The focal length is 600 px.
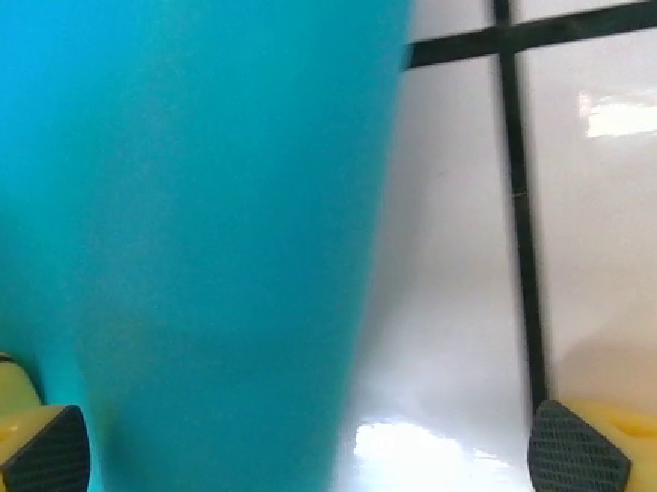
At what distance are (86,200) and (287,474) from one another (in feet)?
0.193

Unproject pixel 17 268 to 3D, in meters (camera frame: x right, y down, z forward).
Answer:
(-0.062, 0.005, 0.115)

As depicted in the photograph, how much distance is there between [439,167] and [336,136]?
0.021 metres

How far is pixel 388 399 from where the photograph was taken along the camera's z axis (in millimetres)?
105

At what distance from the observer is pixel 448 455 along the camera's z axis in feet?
0.344

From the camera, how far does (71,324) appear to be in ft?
0.367

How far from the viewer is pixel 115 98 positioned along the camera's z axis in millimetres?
99

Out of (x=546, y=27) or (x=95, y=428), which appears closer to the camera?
(x=546, y=27)

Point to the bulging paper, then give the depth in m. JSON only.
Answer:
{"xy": [178, 221], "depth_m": 0.086}

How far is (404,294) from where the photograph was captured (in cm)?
10.0

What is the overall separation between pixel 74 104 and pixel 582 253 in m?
0.089

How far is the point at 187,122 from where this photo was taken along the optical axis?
8.1 cm

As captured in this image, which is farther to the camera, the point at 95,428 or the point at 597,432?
the point at 95,428

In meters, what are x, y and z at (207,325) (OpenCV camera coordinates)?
(-0.018, 0.012, 0.088)

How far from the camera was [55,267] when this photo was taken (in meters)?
0.112

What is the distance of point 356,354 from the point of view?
0.104 meters

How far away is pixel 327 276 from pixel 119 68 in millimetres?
50
